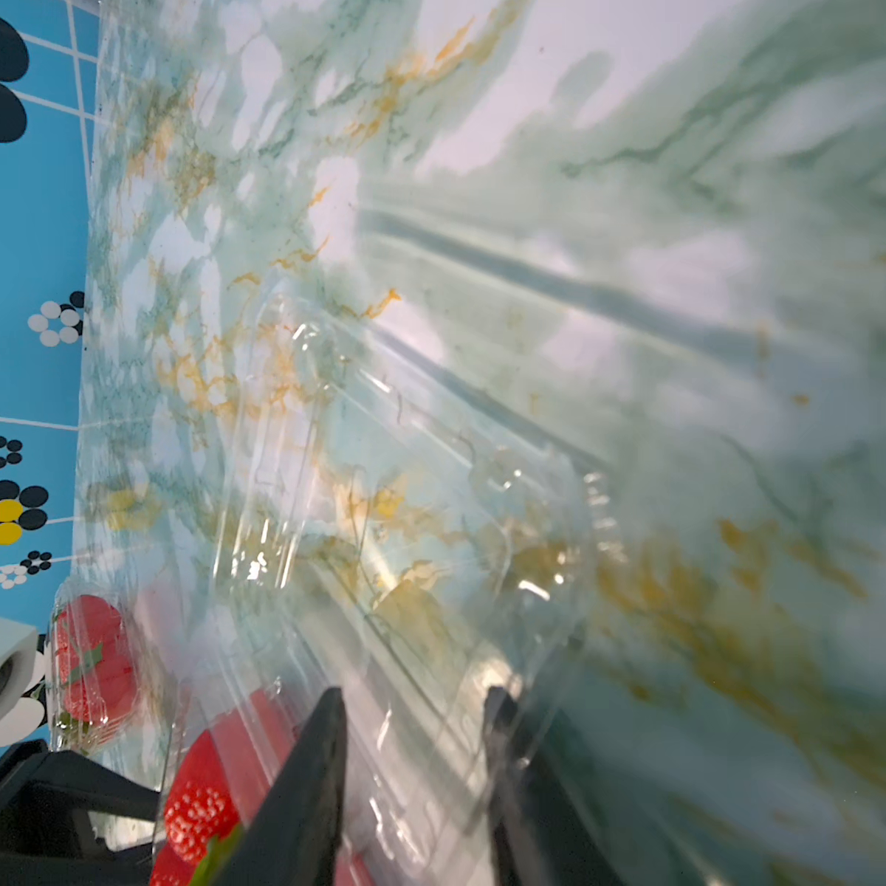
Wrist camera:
fingers to the red strawberry at (x=203, y=816) forward along the approach axis: 1.6 centimetres
left or right from the gripper to the red strawberry at (x=203, y=816): Left
Hand cam up/down from the tool axis for the red strawberry at (x=203, y=816): Down
